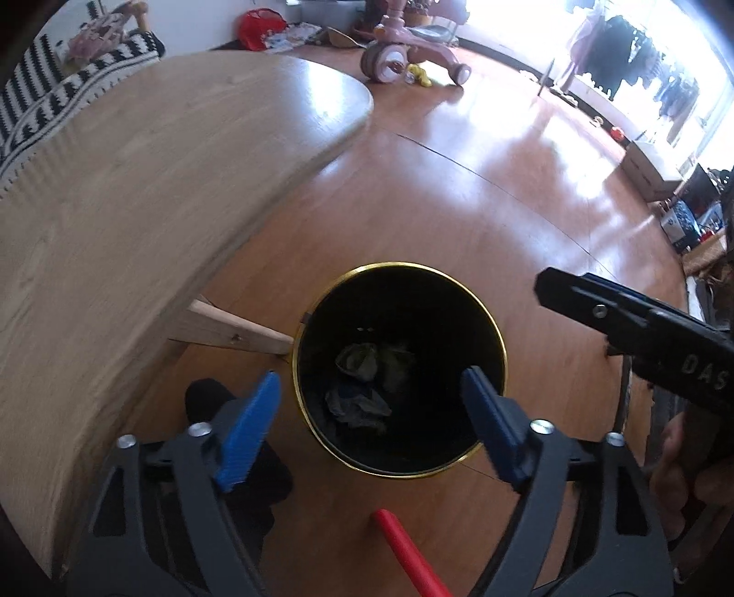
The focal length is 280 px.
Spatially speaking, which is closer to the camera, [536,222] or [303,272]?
[303,272]

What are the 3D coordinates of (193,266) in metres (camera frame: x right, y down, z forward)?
(-0.078, -0.014, 0.108)

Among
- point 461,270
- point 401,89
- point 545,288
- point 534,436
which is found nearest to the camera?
point 534,436

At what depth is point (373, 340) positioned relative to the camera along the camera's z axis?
50.7 centimetres

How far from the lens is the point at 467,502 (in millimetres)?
446

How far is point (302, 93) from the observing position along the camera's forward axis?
0.582ft

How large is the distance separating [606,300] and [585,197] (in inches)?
52.16

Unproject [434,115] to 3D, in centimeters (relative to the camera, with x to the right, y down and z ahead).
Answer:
(28.0, -76.6, 98.7)

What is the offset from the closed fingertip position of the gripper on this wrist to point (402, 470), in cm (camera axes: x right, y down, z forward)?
(3.4, 13.8, 11.4)

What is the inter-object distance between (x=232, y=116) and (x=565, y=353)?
81.6 cm

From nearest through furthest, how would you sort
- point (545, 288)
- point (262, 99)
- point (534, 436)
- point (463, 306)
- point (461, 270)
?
point (534, 436), point (545, 288), point (262, 99), point (463, 306), point (461, 270)

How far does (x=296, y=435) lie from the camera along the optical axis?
0.474 m

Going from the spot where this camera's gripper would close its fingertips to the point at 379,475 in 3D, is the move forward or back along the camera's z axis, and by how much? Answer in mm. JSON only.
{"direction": "forward", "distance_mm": 105}

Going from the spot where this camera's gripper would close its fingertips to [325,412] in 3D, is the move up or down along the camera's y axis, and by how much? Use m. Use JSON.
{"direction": "down", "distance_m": 0.153}

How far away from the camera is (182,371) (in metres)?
0.485

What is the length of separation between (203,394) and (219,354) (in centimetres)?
11.6

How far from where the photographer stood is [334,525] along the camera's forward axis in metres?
0.406

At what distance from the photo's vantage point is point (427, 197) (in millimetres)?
753

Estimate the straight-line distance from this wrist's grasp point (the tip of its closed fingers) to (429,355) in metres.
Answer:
0.381

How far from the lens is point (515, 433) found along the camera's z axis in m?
0.068

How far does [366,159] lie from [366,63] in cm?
66.1

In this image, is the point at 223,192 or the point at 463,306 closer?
the point at 223,192

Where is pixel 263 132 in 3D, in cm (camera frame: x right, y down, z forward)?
(-6.7, -10.7, 15.0)

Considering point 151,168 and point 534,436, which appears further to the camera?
point 151,168

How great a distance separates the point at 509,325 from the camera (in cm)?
61.8

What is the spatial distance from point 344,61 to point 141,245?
68.15 inches

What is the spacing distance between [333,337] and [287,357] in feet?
0.470
